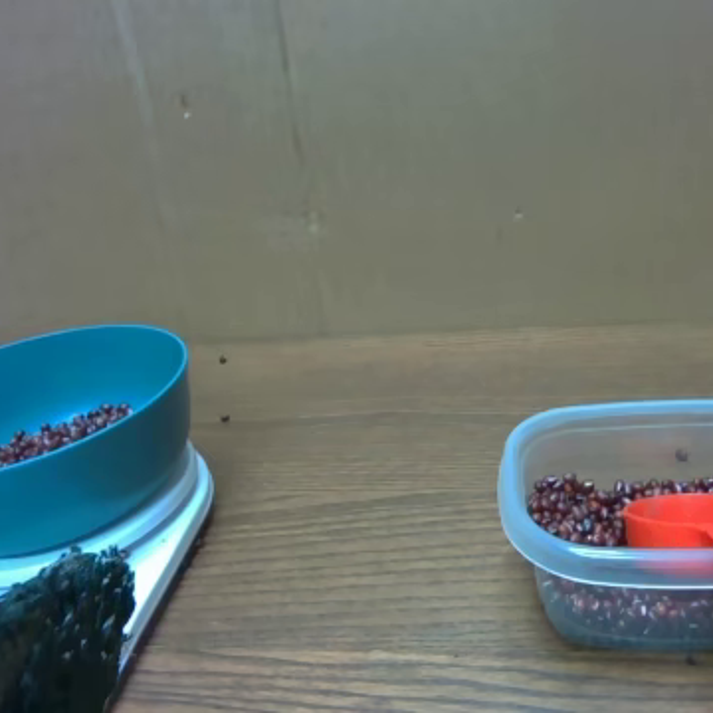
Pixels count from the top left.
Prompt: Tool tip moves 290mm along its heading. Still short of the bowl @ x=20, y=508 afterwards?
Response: No.

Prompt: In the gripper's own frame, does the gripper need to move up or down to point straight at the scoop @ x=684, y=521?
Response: down

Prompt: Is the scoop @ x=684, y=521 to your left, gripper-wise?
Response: No.

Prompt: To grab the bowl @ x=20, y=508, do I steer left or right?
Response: left

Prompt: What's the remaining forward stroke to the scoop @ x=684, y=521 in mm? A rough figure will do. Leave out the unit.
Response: 163

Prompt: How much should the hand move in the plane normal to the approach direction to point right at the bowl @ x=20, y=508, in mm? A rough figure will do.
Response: left 199 and down 116

